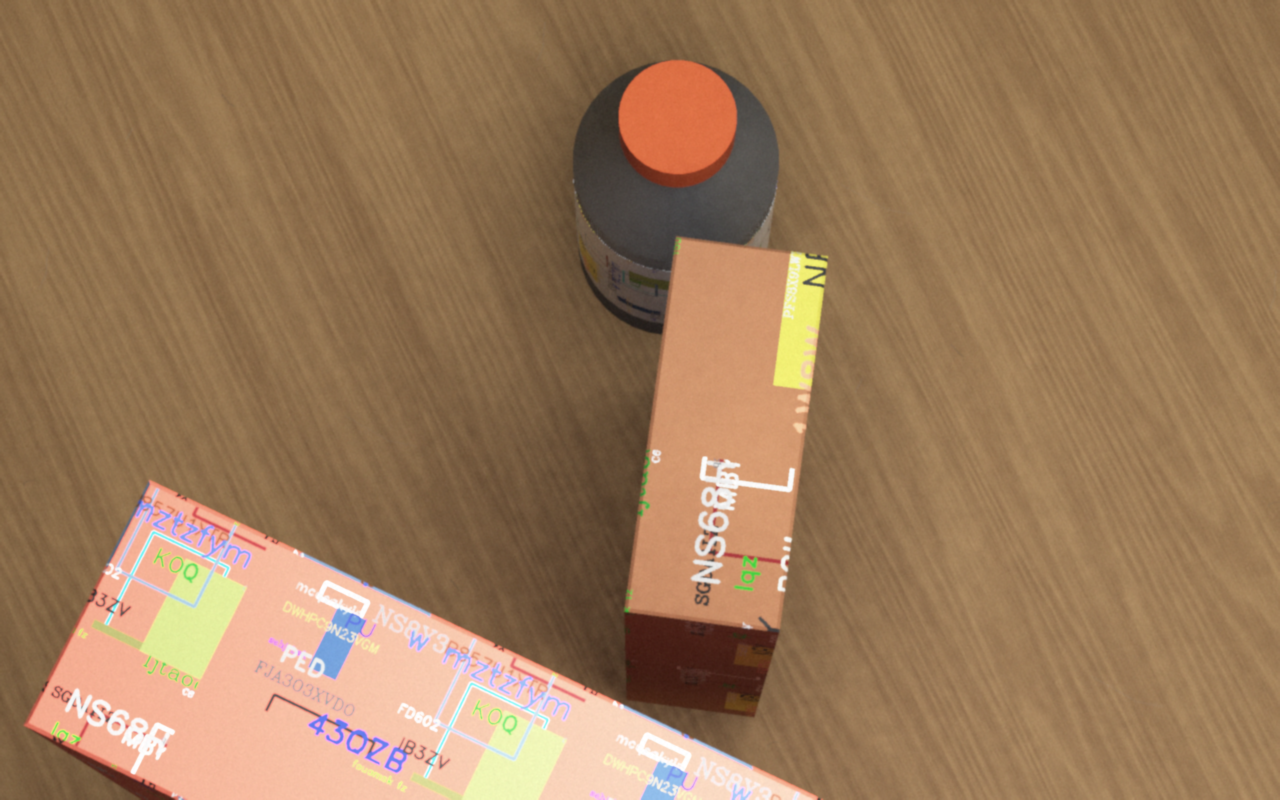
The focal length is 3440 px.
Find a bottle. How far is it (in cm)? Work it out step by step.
Position in the image: (668, 179)
Edges: (575, 197), (774, 197)
Size in pixels = 774 - 575 = 199 px
True size: about 5.2 cm
Depth = focal length * true size / size in pixels = 3440 * 5.2 / 199 = 89.9 cm
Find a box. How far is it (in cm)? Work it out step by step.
Position in the image: (721, 475)
Edges: (644, 467), (797, 487)
Size in pixels = sqrt((797 - 644)^2 + (487 - 467)^2) = 154 px
True size: about 3.6 cm
Depth = focal length * true size / size in pixels = 3440 * 3.6 / 154 = 80.4 cm
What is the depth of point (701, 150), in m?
0.871
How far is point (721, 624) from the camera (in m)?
0.800
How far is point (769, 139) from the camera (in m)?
0.909
